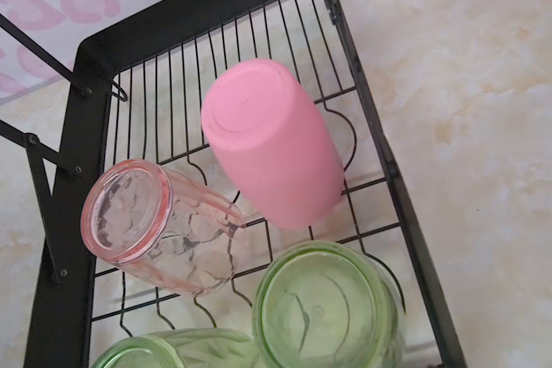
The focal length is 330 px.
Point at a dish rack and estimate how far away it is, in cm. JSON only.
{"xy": [266, 10], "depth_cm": 38.9}
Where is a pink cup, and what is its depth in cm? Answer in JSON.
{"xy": [263, 123], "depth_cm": 17.7}
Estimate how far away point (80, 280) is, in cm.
29.3
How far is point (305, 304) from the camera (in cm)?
15.2
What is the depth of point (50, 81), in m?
0.518
